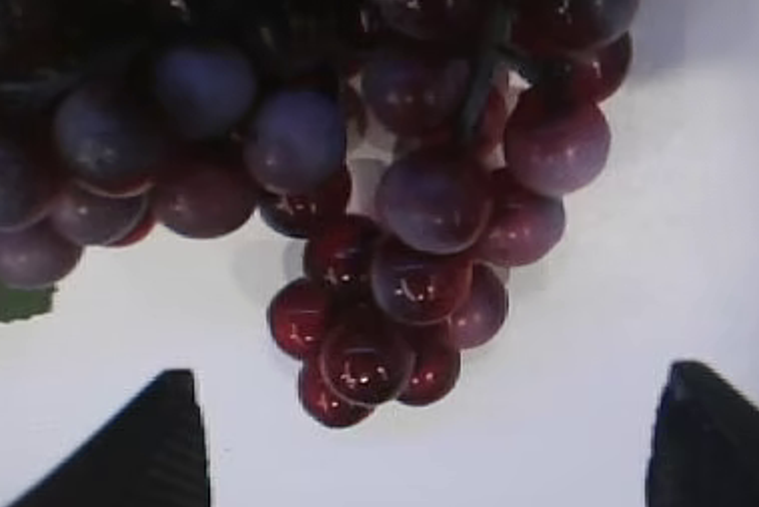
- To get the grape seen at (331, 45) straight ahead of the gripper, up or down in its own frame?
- The gripper should go up.
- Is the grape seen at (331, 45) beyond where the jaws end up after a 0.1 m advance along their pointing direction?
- no
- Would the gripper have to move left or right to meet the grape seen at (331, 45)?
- For the grape seen at (331, 45), it's left.
